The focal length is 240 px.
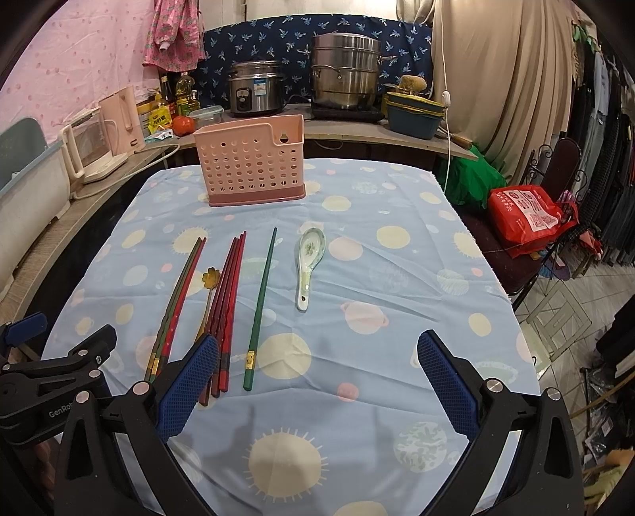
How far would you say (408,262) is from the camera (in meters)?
0.32

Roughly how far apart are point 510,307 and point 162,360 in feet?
1.46

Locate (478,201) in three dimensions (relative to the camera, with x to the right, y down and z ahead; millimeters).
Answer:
(664, -274, 849)

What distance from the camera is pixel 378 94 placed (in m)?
0.90

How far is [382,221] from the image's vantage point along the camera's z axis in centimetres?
38.9

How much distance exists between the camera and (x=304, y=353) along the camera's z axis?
0.760 feet

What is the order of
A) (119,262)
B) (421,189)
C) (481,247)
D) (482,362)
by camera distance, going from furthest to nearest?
(481,247), (421,189), (119,262), (482,362)

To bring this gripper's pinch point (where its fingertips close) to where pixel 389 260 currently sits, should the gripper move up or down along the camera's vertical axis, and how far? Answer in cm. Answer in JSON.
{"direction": "up", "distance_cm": 4.6}

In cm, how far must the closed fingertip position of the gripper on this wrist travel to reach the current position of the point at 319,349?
11.5

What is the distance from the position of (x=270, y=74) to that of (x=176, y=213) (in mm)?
791

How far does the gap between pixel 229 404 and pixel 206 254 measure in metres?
0.22

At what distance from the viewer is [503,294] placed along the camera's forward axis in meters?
0.28

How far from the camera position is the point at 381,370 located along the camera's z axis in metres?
0.22

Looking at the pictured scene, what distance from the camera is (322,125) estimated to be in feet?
2.50

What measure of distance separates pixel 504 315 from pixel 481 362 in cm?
8.9

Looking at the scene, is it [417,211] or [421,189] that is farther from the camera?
[421,189]

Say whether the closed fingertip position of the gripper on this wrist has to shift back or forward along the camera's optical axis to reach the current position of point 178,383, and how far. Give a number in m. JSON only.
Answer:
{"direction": "back", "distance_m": 0.058}

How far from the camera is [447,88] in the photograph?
0.82 meters

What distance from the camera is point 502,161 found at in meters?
0.98

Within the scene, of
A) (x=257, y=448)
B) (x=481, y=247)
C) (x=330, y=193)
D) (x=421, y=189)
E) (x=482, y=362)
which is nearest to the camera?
(x=257, y=448)

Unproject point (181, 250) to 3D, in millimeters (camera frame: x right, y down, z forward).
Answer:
(-213, -25, 339)

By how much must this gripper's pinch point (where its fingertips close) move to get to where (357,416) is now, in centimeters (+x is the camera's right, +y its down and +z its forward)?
(3.3, 9.6, 5.8)

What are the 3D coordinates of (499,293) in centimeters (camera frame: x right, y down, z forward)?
(25.7, 3.9, 28.2)

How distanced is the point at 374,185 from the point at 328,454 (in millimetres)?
467

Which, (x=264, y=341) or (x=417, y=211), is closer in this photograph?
(x=264, y=341)

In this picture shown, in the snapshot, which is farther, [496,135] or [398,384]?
[496,135]

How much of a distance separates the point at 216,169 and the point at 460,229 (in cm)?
44.5
